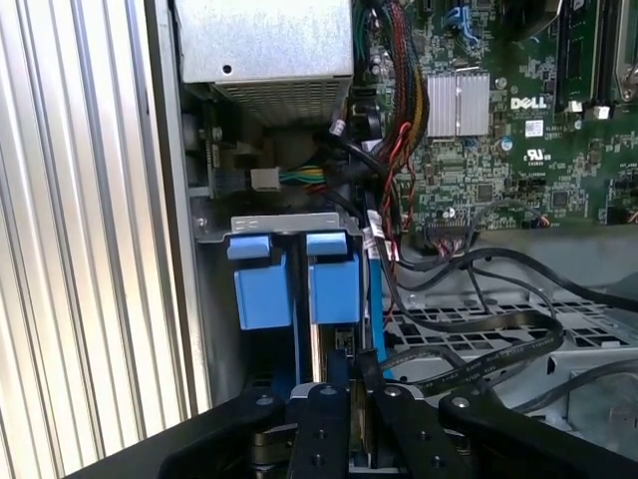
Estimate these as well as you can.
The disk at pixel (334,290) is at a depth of 164 millimetres.
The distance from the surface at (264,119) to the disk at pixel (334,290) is 123 millimetres.
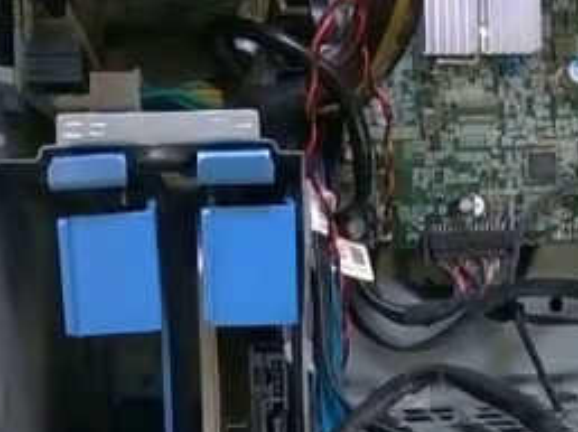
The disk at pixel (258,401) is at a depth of 197 millimetres.
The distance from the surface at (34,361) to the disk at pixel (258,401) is 69 millimetres.
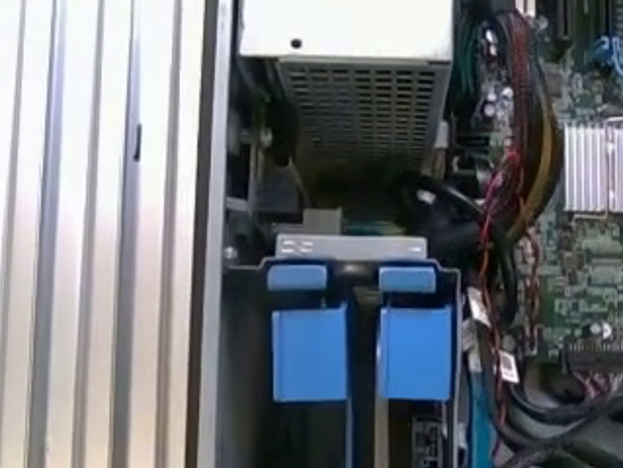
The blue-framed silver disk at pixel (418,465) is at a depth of 217 millimetres.
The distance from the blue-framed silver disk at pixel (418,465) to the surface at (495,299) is 114 millimetres.
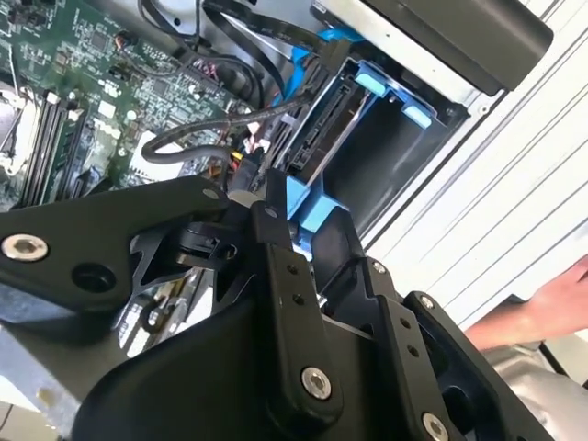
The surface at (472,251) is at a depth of 414 millimetres.
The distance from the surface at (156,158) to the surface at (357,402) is 156 millimetres.
